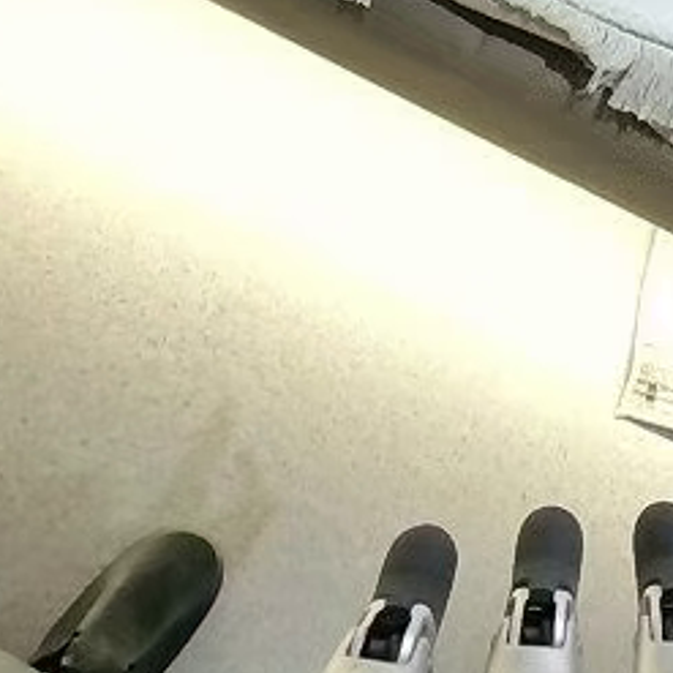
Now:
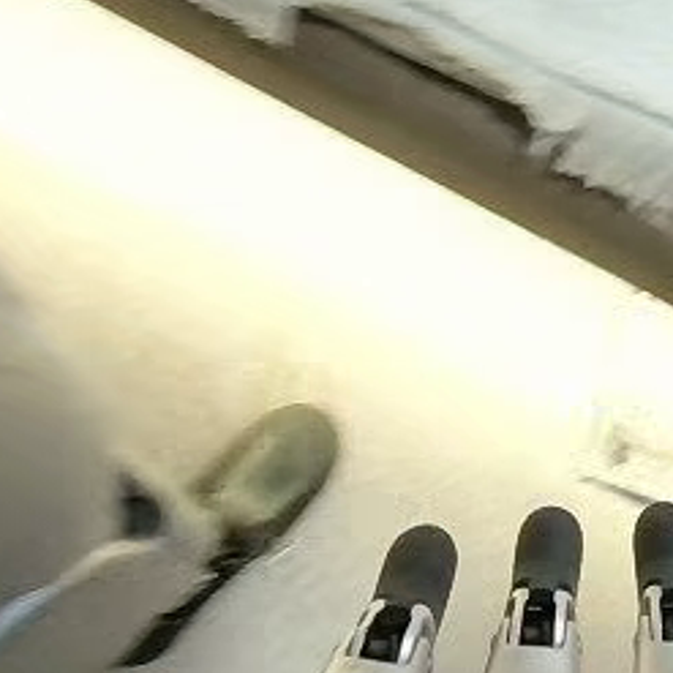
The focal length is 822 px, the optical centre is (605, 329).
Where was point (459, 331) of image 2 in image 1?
[500, 286]
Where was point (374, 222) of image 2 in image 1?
[418, 190]
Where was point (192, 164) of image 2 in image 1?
[251, 141]
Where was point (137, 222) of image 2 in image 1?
[205, 193]
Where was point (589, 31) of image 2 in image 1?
out of view
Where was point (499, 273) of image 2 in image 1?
[533, 234]
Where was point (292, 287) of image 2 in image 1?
[348, 250]
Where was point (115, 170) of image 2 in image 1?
[183, 147]
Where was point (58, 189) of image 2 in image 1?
[132, 165]
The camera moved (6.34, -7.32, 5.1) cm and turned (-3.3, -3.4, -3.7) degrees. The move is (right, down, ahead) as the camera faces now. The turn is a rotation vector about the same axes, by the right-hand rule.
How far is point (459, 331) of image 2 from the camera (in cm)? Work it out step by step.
In image 1: (500, 286)
Lens distortion: small
Corrected for the turn = (500, 286) rotated by (3.3, 3.4, 3.7) degrees = (553, 234)
Shift in y = 234 - 331 = -97 px
Pixels from centre = 234 - 329 = -95 px
Depth = (focal length × move down - pixels from centre × move ahead) / shift = (822 × (-7.32) - (-95) × 5.1) / (-97) = (-6017.04 - (-484.5)) / (-97) = -5532.54 / (-97) = 57.0 cm
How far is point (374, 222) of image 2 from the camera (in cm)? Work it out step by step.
In image 1: (418, 190)
Lens distortion: small
Corrected for the turn = (418, 190) rotated by (3.3, 3.4, 3.7) degrees = (478, 132)
Shift in x = 478 - 374 = 104 px
Pixels from centre = 478 - 605 = -127 px
Depth = (focal length × move right - pixels from centre × move ahead) / shift = (822 × 6.34 - (-127) × 5.1) / 104 = (5211.48 - (-647.7)) / 104 = 5859.18 / 104 = 56.3 cm
